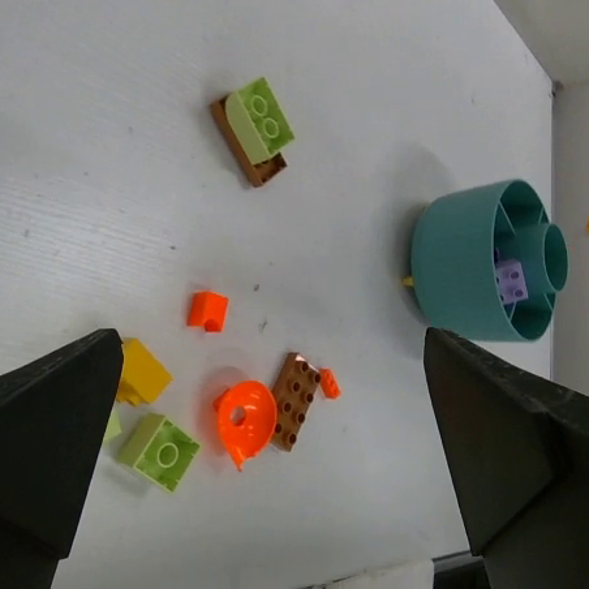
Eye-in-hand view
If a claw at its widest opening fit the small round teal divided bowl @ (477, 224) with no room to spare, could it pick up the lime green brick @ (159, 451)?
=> yes
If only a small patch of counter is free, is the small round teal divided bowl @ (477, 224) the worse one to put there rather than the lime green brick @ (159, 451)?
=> yes
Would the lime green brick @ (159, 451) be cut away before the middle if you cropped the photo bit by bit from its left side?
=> yes
